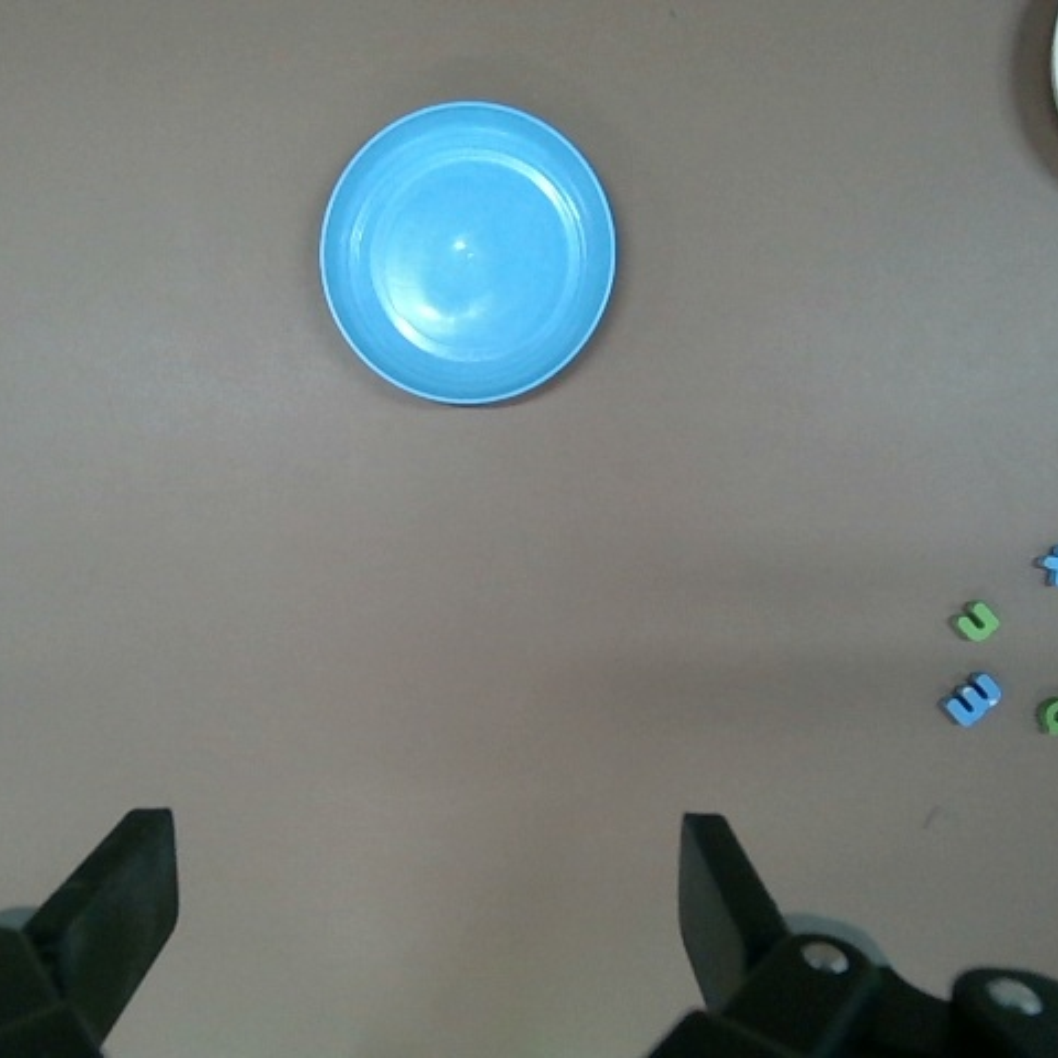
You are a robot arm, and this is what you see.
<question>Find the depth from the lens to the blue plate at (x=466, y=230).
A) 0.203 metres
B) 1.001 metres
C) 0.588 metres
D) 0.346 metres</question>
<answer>C) 0.588 metres</answer>
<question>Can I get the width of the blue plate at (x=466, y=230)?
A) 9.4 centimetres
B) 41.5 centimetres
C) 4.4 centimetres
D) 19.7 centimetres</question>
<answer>D) 19.7 centimetres</answer>
